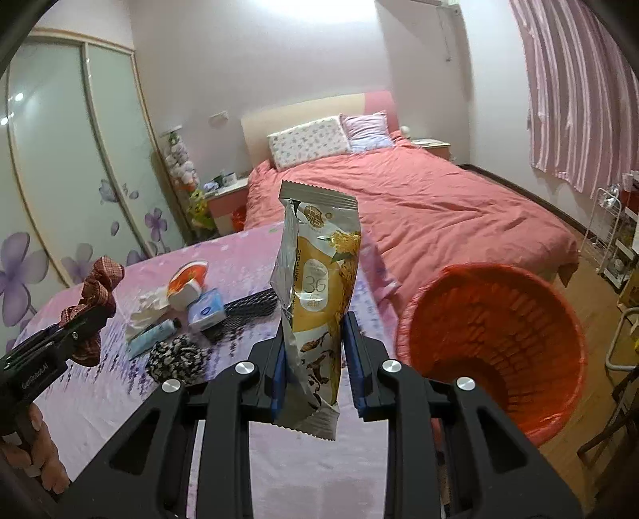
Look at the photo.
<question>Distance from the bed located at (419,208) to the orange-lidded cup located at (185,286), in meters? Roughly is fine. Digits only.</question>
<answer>0.99</answer>
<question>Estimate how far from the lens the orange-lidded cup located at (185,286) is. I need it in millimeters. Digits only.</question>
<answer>323</answer>
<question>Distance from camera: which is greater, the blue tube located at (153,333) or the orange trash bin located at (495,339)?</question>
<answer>orange trash bin</answer>
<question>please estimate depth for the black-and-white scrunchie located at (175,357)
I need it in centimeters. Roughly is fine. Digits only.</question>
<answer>24</answer>
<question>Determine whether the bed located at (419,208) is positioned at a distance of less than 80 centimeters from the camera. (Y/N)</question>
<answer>N.</answer>
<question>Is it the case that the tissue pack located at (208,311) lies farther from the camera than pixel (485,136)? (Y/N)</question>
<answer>N.</answer>
